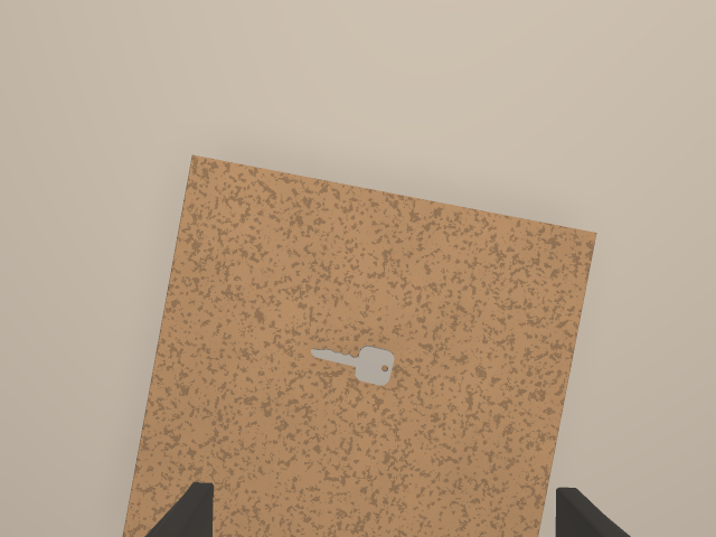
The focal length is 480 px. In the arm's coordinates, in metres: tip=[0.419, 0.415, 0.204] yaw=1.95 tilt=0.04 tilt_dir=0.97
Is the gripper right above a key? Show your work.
Key: at (363, 363)
Where the gripper would land: (360, 371)
Error right in the image ≈ 0.001 m
Error up in the image ≈ 0.006 m
Image right, in the arm's axes = (cos(yaw), sin(yaw)) = (cos(1.95), sin(1.95)) = (-0.370, 0.929)
Image up, in the arm's axes = (-sin(yaw), cos(yaw)) = (-0.929, -0.370)
Move = error right × image right + error up × image up = 0.001 × (-0.370, 0.929) + 0.006 × (-0.929, -0.370) = (-0.006, -0.001) m
New position = tip + move = (0.419, 0.415) + (-0.006, -0.001) = (0.413, 0.414) m
Distance to move = √((-0.006)² + (-0.001)²) = 0.006 m
Lined up (within 0.02 m)? 0.006 < 0.02, so yes
